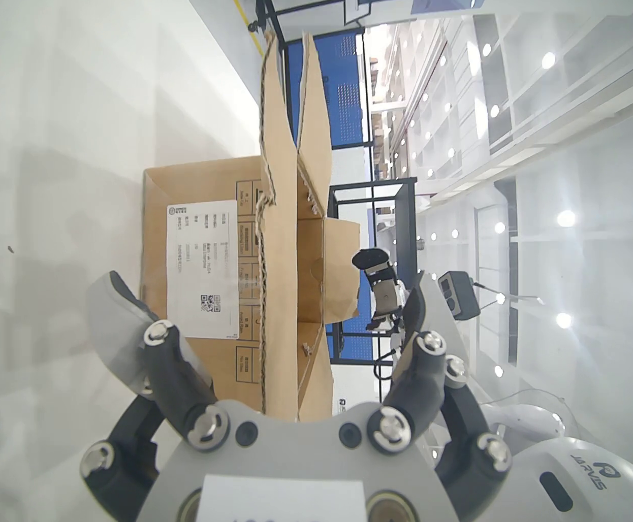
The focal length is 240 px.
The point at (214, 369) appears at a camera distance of 22 cm.
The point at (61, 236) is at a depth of 16 cm.
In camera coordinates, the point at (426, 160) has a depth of 531 cm.
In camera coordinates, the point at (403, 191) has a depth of 112 cm.
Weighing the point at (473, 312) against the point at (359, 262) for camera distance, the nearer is the point at (473, 312).
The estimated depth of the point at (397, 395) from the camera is 7 cm.
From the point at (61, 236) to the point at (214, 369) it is 16 cm.
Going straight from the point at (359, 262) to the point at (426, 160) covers 583 cm.
